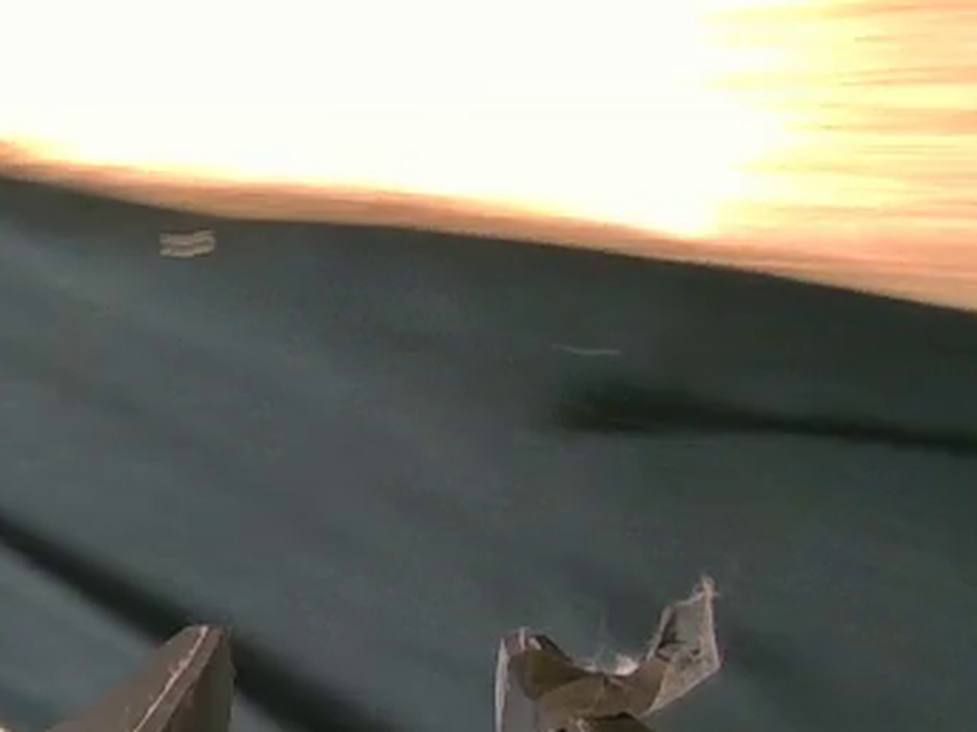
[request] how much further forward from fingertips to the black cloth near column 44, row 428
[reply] Approx. 12.3cm
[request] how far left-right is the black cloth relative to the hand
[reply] 8.6cm left
